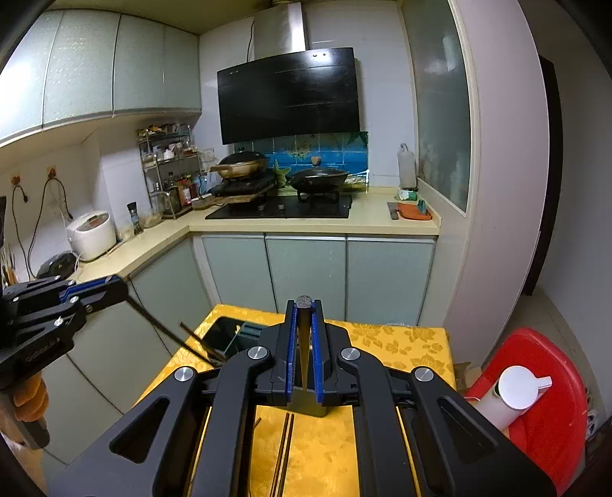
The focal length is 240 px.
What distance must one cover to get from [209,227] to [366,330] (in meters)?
0.89

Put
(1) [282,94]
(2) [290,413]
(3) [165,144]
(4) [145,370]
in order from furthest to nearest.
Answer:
(3) [165,144] → (1) [282,94] → (4) [145,370] → (2) [290,413]

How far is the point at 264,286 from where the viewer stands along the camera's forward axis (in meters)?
1.18

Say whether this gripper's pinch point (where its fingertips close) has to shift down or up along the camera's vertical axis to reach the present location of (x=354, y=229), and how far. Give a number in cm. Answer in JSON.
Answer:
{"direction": "up", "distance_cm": 12.2}

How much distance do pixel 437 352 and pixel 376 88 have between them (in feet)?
4.44

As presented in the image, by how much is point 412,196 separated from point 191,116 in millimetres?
1564

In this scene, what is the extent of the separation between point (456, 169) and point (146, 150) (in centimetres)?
158.6

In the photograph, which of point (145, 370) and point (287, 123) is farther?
point (287, 123)

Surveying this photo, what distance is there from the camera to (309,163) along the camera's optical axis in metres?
1.40

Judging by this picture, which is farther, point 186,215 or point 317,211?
point 186,215

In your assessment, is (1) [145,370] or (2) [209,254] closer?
(1) [145,370]

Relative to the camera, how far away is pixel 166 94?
1.01 metres

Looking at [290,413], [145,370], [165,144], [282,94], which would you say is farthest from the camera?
[165,144]

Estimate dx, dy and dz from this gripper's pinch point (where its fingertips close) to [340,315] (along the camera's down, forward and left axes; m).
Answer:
(0.291, 1.024, -0.186)

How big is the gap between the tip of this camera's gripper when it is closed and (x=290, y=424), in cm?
35.4

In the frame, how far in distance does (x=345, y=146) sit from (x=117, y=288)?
1389mm

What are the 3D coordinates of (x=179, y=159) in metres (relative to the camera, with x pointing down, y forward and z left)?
(-0.592, 1.297, 0.809)

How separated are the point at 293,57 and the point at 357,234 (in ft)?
3.46

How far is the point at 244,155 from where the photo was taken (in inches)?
45.92

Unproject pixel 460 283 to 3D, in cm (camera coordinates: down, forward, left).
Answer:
(10.7, 63.8, -51.0)

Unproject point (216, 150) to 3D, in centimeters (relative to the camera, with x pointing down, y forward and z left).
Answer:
(-70.7, 148.2, 61.8)

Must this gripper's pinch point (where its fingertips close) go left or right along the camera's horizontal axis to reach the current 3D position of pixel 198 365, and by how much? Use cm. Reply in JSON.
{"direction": "left", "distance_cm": 25.1}

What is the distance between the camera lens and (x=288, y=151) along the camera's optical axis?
138.8 cm

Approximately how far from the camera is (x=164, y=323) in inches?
37.65

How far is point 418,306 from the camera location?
40.45 inches

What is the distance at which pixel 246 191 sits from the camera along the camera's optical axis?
1.12 meters

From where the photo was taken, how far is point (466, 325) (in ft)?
2.29
